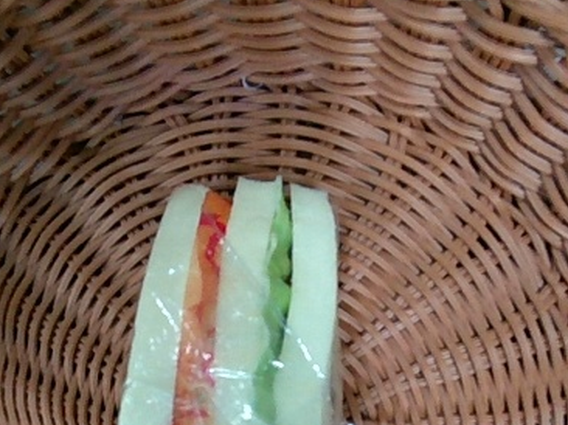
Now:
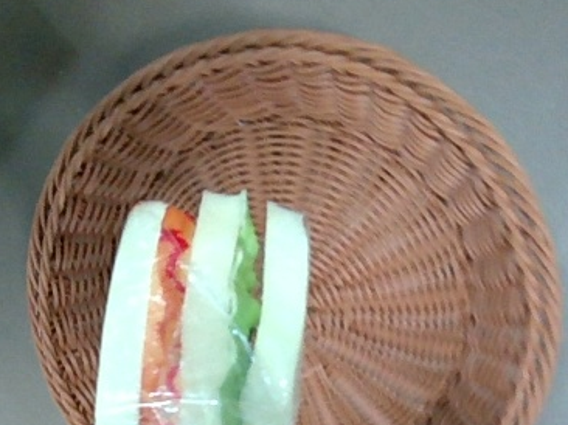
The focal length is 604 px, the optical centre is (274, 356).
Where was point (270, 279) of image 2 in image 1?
moved
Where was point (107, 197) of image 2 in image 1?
out of view
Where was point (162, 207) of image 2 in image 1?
moved
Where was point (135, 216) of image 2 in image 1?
moved
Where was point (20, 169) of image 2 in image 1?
out of view
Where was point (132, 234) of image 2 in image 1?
moved
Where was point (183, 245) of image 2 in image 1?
moved
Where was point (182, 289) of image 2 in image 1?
moved
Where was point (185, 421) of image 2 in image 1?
moved
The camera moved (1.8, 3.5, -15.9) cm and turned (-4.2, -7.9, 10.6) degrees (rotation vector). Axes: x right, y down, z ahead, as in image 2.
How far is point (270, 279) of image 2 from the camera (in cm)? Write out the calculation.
Same point in image 1: it moved, so can't triangulate
Estimated depth: about 15.1 cm
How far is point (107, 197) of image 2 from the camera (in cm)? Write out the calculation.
Same point in image 1: out of view, so can't triangulate
Estimated depth: about 34.8 cm
